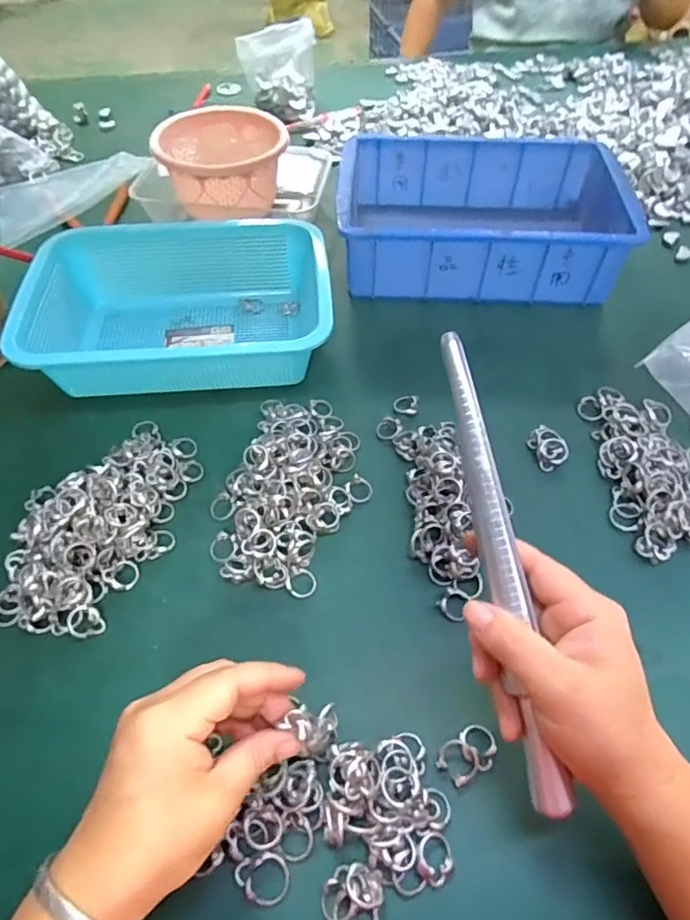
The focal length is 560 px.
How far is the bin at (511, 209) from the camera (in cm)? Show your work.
Endpoints: (337, 215), (647, 225)
True span ≈ 34.8 cm
Span in pixels = √((647 − 337)² + (225 − 215)²) = 310 px
Distance from the camera = focal length × true span / span in pixels = 560 × 34.8 / 310 = 62.9 cm
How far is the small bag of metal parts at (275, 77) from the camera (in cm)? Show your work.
Endpoints: (288, 20), (287, 123)
True span ≈ 15.2 cm
Span in pixels = √((288 − 287)² + (123 − 20)²) = 103 px
Distance from the camera = focal length × true span / span in pixels = 560 × 15.2 / 103 = 82.6 cm
